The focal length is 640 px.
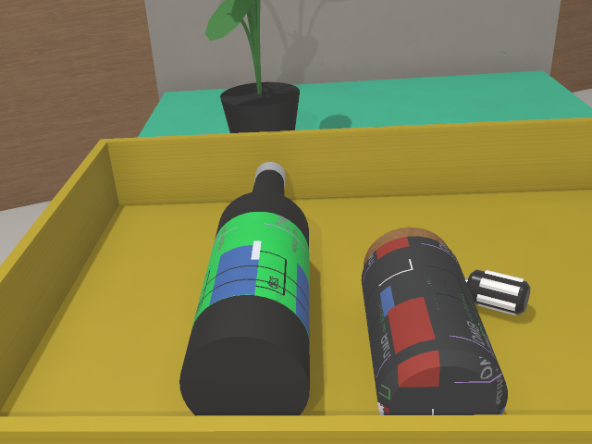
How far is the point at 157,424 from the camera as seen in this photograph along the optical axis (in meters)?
0.301

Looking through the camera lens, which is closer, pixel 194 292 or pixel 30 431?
pixel 30 431

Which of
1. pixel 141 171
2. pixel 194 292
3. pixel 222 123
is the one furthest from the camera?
pixel 222 123

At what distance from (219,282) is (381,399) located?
4.88 inches

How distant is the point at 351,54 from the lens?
1032 mm

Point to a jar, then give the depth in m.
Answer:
(426, 331), 0.358 m

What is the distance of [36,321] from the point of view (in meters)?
0.469

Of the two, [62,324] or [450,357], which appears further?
[62,324]

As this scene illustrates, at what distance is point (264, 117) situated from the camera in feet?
2.315

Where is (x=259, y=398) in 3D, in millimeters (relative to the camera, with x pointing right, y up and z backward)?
(-21, -103, -372)

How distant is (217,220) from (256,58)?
0.201 metres

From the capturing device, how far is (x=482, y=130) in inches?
24.98

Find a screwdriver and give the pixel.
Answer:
(499,291)

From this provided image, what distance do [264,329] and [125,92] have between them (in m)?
2.627

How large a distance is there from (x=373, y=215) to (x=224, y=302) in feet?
0.915

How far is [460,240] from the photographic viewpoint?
0.582m

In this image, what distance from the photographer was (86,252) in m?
0.577

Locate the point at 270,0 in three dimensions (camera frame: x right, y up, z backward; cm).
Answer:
(-4.0, 34.5, -99.1)

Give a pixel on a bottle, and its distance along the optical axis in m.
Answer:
(253,310), 0.373 m

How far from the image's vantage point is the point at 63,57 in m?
2.632
